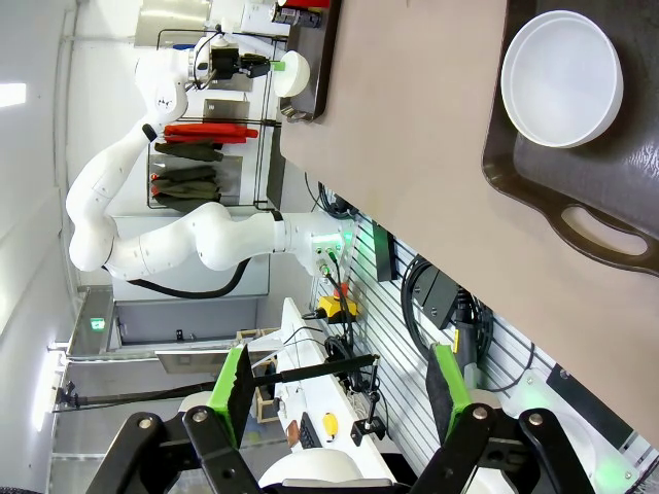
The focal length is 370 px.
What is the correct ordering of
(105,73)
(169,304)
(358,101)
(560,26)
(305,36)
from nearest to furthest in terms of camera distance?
1. (560,26)
2. (358,101)
3. (305,36)
4. (105,73)
5. (169,304)

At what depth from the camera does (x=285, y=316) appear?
131.5 cm

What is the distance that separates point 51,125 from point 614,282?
15.083 feet

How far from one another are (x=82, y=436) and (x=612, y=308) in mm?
3811

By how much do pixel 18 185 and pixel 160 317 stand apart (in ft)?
7.985

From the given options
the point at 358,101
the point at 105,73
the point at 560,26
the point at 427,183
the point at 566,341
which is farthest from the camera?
the point at 105,73

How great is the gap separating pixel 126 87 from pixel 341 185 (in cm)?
378.7

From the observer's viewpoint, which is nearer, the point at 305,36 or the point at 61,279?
the point at 305,36

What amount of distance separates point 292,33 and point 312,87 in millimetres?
245

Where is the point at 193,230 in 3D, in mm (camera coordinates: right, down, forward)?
(-366, -66, 917)

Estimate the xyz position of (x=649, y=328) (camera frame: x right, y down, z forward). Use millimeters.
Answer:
(241, 56, 210)

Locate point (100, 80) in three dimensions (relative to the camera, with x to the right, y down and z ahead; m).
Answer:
(-2.514, -1.876, 3.143)

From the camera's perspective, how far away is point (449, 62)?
406mm

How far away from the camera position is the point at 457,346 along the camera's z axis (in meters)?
0.564

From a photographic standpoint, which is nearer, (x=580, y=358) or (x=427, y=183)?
(x=580, y=358)

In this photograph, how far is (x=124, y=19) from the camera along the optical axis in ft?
9.505

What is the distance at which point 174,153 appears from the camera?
352.3 centimetres

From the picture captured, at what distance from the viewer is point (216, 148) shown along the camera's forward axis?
377.5 centimetres

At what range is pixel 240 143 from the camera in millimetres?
3814

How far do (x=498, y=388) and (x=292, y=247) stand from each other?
0.657 m

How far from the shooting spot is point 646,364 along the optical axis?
20.9cm

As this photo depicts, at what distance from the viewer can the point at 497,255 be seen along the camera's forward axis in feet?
1.200

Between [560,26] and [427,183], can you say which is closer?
[560,26]
